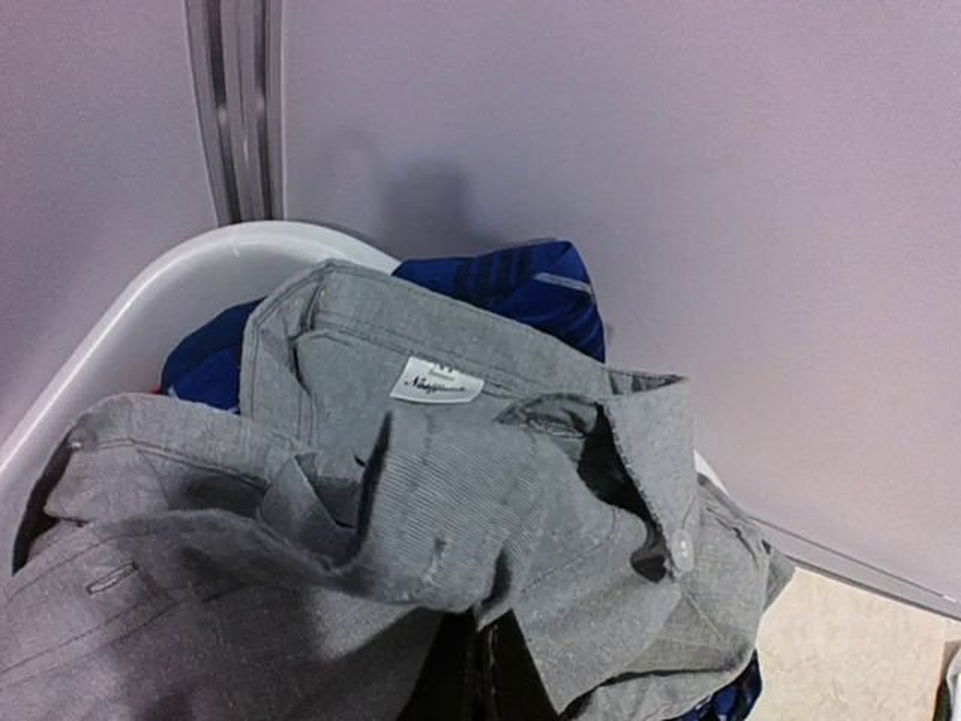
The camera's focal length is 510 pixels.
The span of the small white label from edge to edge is 15 mm.
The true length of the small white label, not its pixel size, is 31 mm.
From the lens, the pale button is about 131 mm away.
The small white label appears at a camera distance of 198 mm.
